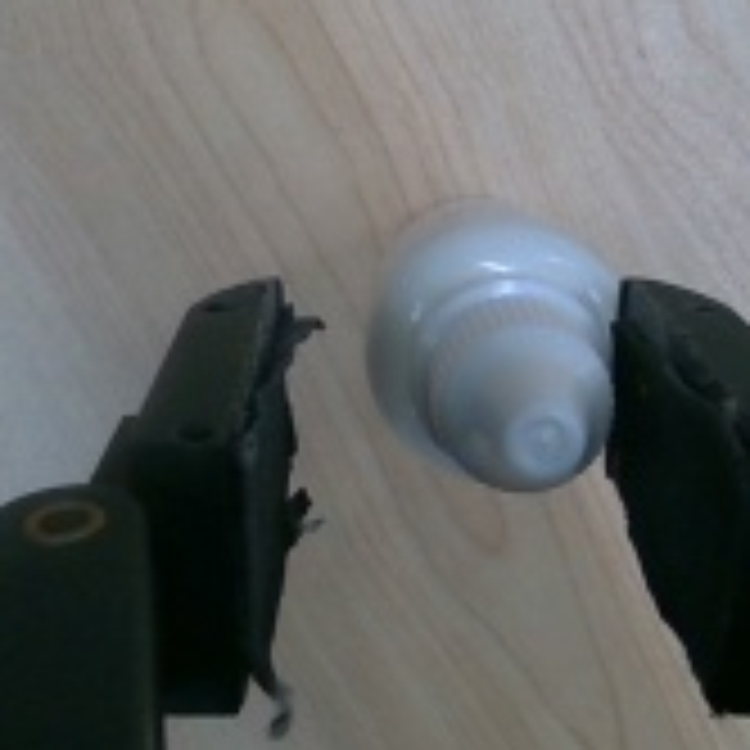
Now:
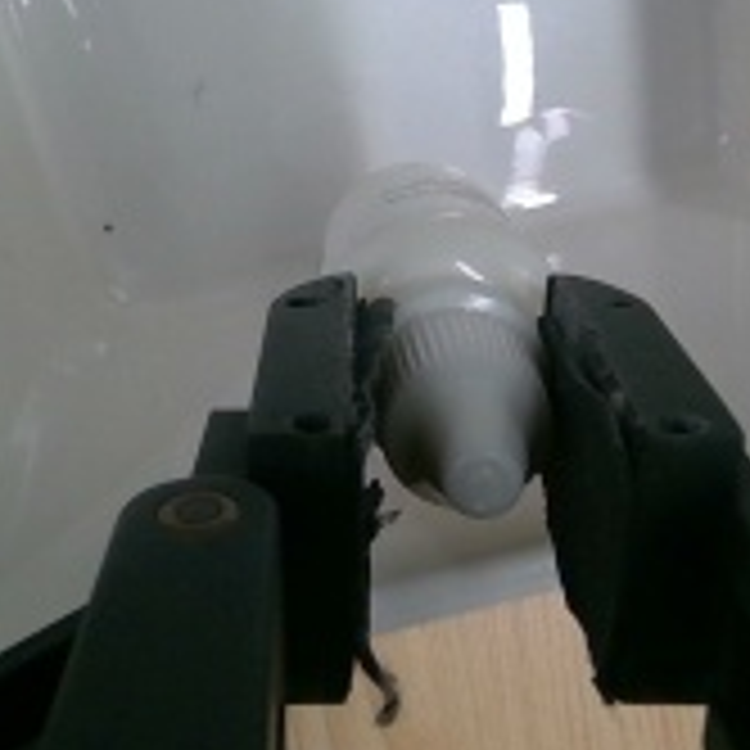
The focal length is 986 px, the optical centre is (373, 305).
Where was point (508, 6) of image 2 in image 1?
out of view
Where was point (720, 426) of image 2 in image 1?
on the gripper
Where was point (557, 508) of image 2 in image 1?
on the gripper
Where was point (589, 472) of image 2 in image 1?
on the gripper
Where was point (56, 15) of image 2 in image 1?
out of view
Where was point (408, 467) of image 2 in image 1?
on the gripper
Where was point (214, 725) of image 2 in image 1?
on the gripper
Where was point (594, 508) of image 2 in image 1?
on the gripper
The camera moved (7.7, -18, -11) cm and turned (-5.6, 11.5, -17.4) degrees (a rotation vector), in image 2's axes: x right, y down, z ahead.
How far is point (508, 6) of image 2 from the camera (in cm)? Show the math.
Match in image 1: out of view, so can't triangulate
Depth ~ 21.5 cm
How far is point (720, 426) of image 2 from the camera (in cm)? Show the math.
Match in image 1: it moves with the camera, so can't triangulate
Depth ~ 7.7 cm
